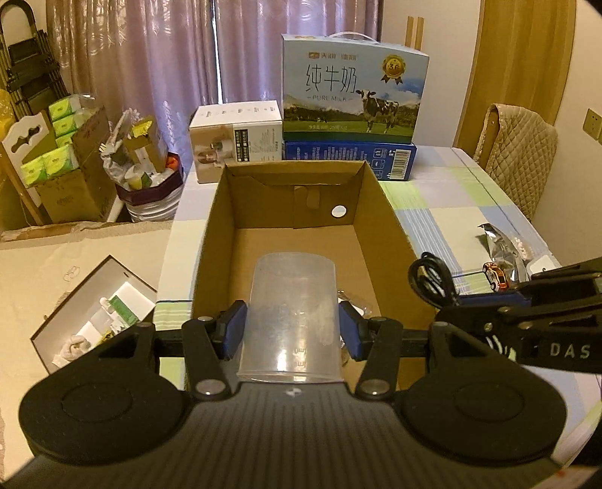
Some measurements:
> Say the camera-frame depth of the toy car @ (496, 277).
About 38.8 cm.
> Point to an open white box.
(94, 312)
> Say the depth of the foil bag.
About 40.6 cm.
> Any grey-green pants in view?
No.
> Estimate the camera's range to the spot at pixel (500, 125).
About 63.0 cm.
